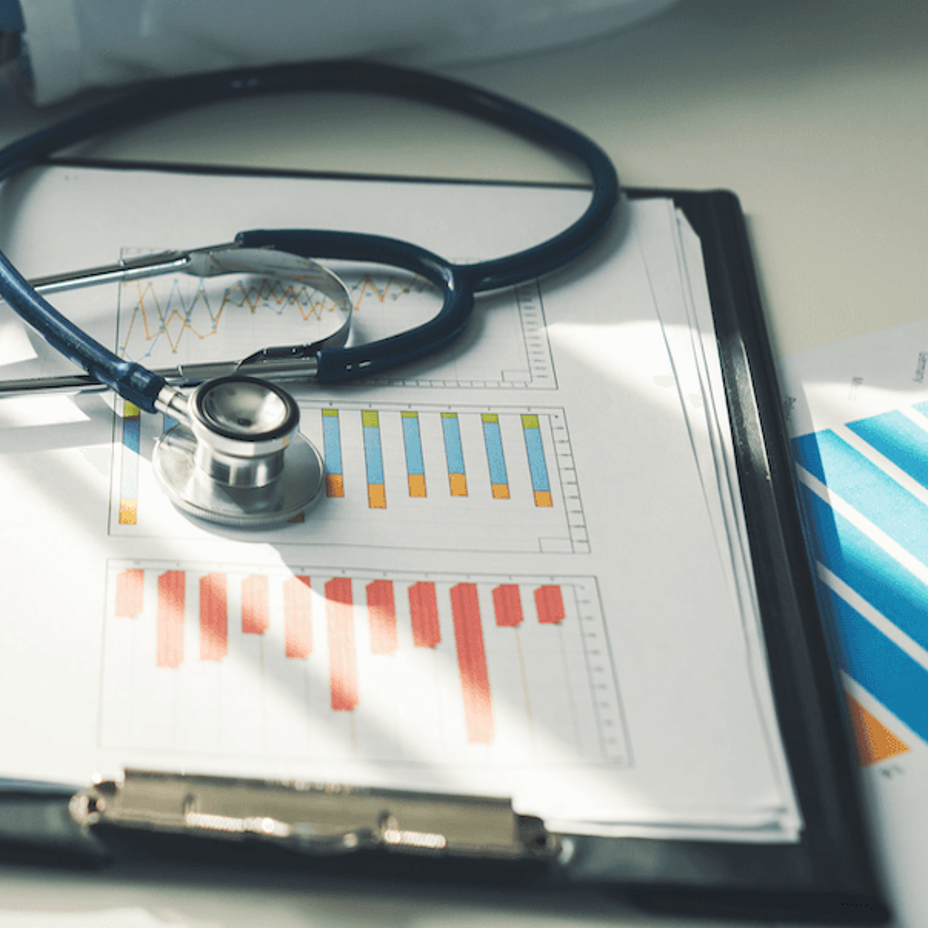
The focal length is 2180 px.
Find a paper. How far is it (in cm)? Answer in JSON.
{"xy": [414, 553], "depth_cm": 54.9}
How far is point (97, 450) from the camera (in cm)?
58.1
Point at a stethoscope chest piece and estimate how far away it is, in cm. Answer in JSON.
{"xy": [239, 454], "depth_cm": 54.8}
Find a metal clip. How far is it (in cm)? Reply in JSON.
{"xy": [313, 816], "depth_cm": 48.2}
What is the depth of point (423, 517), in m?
0.559
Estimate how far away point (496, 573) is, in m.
0.544
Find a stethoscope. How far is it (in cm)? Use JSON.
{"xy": [245, 394], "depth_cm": 56.6}
